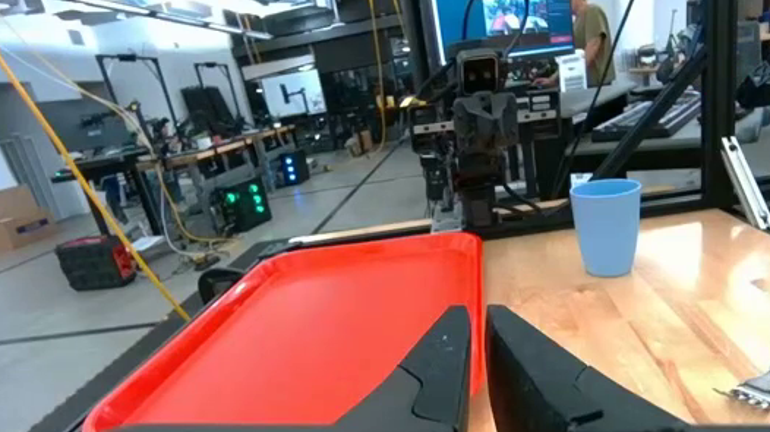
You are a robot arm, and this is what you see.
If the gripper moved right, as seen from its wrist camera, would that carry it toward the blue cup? yes
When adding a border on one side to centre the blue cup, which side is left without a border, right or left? left
